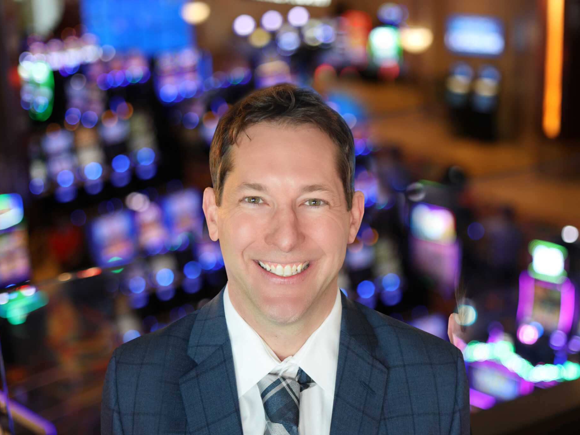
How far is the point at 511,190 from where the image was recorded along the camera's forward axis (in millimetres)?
9553

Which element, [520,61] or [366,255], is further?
[520,61]

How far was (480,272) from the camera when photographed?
7369mm

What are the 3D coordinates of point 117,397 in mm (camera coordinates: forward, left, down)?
(1411, 324, 339)

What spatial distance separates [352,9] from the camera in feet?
37.9

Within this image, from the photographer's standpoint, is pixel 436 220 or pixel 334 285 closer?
pixel 334 285

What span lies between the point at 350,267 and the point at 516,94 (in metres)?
4.14

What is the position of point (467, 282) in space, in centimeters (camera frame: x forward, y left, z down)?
(441, -105, 39)

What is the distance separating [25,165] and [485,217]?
4789 mm

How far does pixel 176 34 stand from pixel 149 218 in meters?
2.51

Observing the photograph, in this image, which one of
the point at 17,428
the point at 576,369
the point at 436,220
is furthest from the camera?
the point at 436,220

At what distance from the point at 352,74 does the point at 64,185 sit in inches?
205

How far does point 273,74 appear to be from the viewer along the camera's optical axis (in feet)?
32.5

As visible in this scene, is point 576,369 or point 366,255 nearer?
point 576,369

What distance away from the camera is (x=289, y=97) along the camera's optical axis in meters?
1.38

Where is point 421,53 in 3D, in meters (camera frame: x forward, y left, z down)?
(11.56, -2.03, -2.53)

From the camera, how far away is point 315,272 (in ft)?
4.48

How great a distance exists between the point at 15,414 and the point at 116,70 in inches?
269

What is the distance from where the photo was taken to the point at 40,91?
24.6 feet

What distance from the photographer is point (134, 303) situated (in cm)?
700

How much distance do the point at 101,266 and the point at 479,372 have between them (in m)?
3.93

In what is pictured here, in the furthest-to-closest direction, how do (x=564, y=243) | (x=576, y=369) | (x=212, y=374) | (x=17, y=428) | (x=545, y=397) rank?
(x=564, y=243) → (x=576, y=369) → (x=545, y=397) → (x=17, y=428) → (x=212, y=374)

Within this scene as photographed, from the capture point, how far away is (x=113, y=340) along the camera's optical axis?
3.47 m
